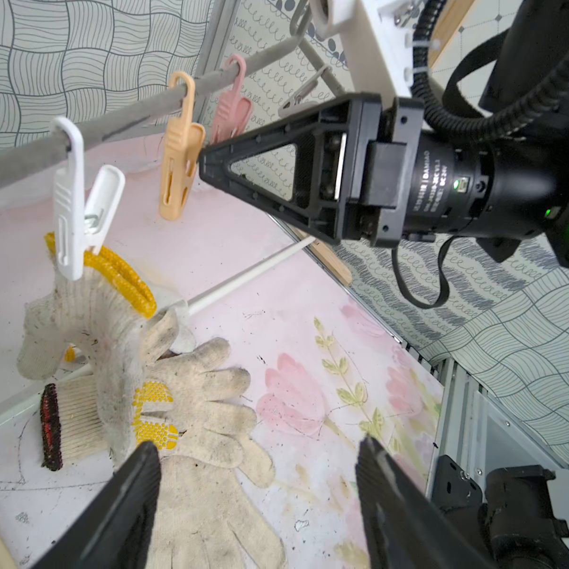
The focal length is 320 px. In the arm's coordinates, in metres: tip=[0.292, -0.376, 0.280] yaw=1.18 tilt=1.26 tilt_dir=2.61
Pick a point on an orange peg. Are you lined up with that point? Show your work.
Orange peg: at (178, 157)
Going straight down, the gripper lands at: (131, 551)
Error right in the image ≈ -0.048 m (measured parallel to the ground, though from here the point appears right of the landing spot)
Error up in the image ≈ 0.134 m
Image right, in the arm's axes = (cos(yaw), sin(yaw)) = (cos(1.18), sin(1.18)) = (0.381, 0.925)
Image up, in the arm's axes = (-sin(yaw), cos(yaw)) = (-0.925, 0.381)
Move = error right × image right + error up × image up = -0.048 × (0.381, 0.925) + 0.134 × (-0.925, 0.381) = (-0.142, 0.007) m
Target = tip + move = (0.292, -0.376) + (-0.142, 0.007) = (0.150, -0.369) m
Length of the move = √((-0.142)² + 0.007²) = 0.142 m
Lined up (within 0.02 m)? 0.142 ≥ 0.02, so no
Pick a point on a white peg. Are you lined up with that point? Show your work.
White peg: at (70, 197)
Going straight down, the gripper lands at: (131, 551)
Error right in the image ≈ -0.084 m
Error up in the image ≈ 0.085 m
Image right, in the arm's axes = (cos(yaw), sin(yaw)) = (cos(1.18), sin(1.18)) = (0.381, 0.925)
Image up, in the arm's axes = (-sin(yaw), cos(yaw)) = (-0.925, 0.381)
Move = error right × image right + error up × image up = -0.084 × (0.381, 0.925) + 0.085 × (-0.925, 0.381) = (-0.111, -0.045) m
Target = tip + move = (0.292, -0.376) + (-0.111, -0.045) = (0.181, -0.421) m
Length of the move = √((-0.111)² + (-0.045)²) = 0.120 m
Lined up (within 0.02 m)? 0.120 ≥ 0.02, so no
